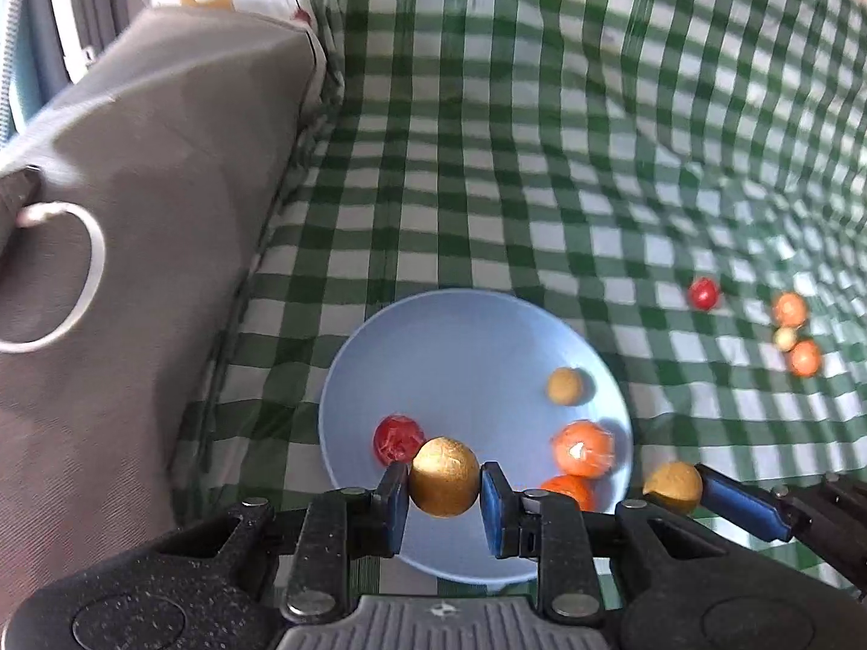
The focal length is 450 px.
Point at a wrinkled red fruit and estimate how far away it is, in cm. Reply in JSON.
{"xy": [397, 439], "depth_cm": 24.8}
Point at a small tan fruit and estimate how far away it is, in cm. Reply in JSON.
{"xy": [565, 385], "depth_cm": 29.6}
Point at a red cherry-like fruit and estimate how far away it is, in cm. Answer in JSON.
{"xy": [702, 293], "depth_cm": 38.0}
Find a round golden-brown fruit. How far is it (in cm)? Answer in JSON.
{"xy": [444, 484], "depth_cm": 13.2}
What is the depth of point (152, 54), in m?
0.219
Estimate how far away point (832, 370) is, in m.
0.379
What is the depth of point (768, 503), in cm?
14.0
